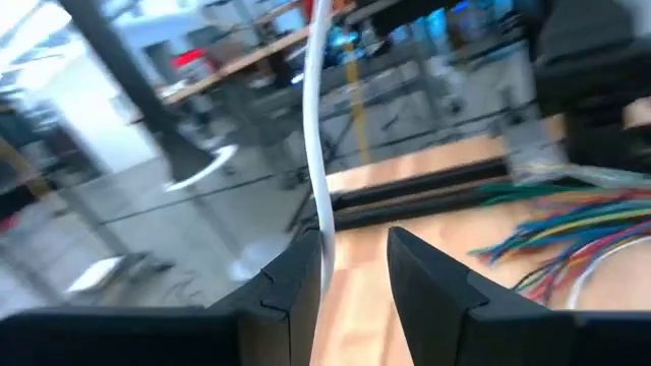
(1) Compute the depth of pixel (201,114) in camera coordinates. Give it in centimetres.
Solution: 334.9 cm.
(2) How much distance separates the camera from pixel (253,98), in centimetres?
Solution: Maybe 234.7 cm.
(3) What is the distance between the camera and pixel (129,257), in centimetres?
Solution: I'd say 242.5 cm.
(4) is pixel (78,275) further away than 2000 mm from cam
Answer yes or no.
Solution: yes
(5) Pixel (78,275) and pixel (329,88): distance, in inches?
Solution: The distance is about 100.7 in.
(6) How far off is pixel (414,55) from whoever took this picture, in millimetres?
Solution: I'd say 1832 mm.
